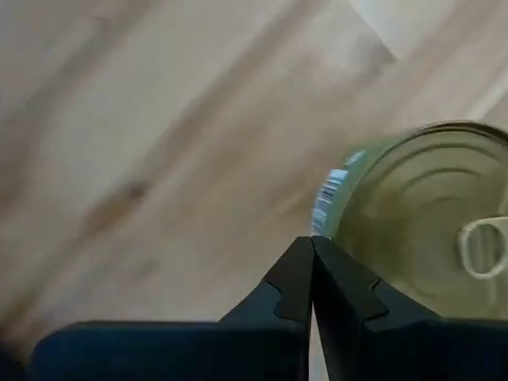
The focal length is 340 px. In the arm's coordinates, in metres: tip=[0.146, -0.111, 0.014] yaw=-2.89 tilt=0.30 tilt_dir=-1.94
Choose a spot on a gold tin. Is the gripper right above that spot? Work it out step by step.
Gold tin: pixel (439, 223)
Going straight down, the gripper lands at: (295, 234)
Error right in the image ≈ 0.039 m
Error up in the image ≈ 0.010 m
Image right, in the arm's axes = (cos(yaw), sin(yaw)) = (cos(-2.89), sin(-2.89)) = (-0.969, -0.249)
Image up, in the arm's axes = (-sin(yaw), cos(yaw)) = (0.249, -0.969)
Move = error right * image right + error up * image up = 0.039 * (-0.969, -0.249) + 0.010 * (0.249, -0.969) = (-0.035, -0.019) m
Goal = tip + move = (0.146, -0.111) + (-0.035, -0.019) = (0.111, -0.130) m
Distance to move = sqrt((-0.035)^2 + (-0.019)^2) = 0.040 m
Lined up (within 0.02 m)? 0.040 >= 0.02, so no
